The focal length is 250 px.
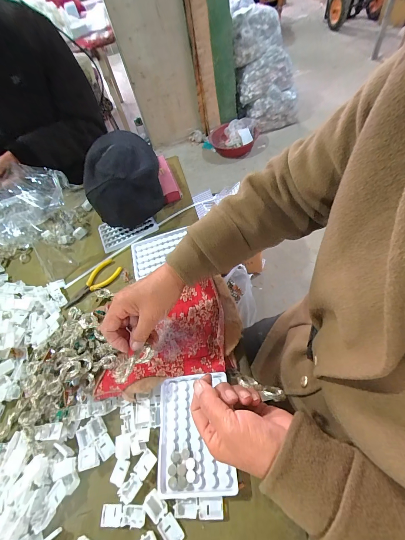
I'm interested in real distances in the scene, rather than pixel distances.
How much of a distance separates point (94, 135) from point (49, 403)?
0.73m

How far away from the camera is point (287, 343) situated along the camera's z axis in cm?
41.6

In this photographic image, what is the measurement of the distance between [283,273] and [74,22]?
227.3cm

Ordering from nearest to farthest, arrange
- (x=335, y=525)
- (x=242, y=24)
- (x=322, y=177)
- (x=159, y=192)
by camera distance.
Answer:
(x=335, y=525), (x=322, y=177), (x=159, y=192), (x=242, y=24)

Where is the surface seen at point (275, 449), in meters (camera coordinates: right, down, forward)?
(0.061, 0.150, 0.209)

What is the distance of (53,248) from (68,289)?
4.12 inches

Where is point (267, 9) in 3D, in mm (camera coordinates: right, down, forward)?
(397, -1578, 1515)

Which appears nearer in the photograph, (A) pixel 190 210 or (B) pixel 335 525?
(B) pixel 335 525

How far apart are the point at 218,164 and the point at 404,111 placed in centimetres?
180.7

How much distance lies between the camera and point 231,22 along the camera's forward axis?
1.53 metres

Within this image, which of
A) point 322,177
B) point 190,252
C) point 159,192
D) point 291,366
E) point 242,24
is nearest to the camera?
point 322,177

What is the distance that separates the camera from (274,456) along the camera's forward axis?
8.13 inches

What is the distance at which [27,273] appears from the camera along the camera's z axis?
0.55 m

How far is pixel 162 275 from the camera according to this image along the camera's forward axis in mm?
319

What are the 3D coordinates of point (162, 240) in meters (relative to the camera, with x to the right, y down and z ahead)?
(-0.082, -0.062, 0.517)

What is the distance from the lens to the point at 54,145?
2.264 feet

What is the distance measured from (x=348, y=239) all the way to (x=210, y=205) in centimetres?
95.4

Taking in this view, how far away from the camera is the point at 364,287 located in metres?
0.21

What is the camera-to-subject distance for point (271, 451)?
8.22 inches

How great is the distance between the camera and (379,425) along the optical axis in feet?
0.65

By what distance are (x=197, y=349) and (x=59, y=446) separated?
0.731 ft

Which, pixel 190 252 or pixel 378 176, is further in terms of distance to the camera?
pixel 190 252
